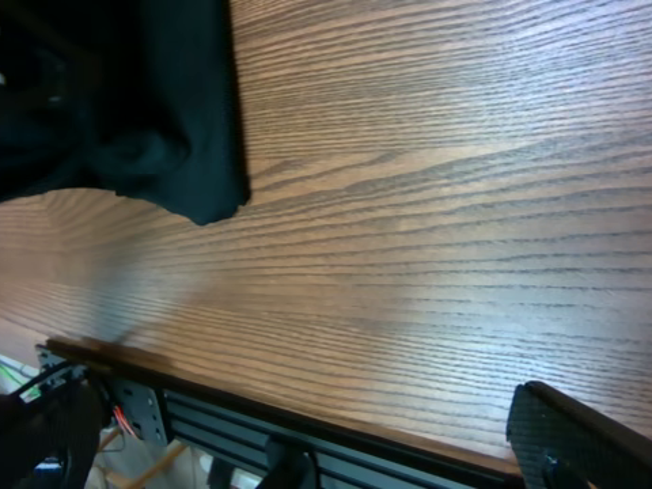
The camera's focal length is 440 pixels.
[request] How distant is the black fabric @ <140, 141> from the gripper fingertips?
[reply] 28 centimeters
